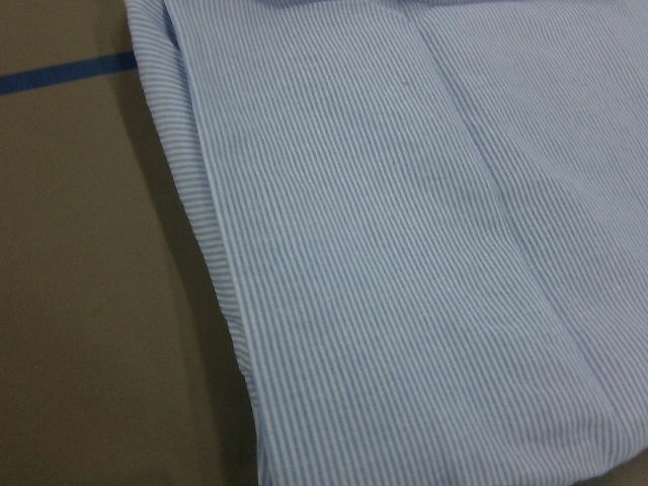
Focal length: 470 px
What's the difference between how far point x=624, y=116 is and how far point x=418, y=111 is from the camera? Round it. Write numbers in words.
Three centimetres
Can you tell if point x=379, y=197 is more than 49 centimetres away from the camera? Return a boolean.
False
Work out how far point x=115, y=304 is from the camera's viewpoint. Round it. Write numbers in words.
Seventeen centimetres
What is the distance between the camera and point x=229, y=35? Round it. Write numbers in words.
Twenty-two centimetres
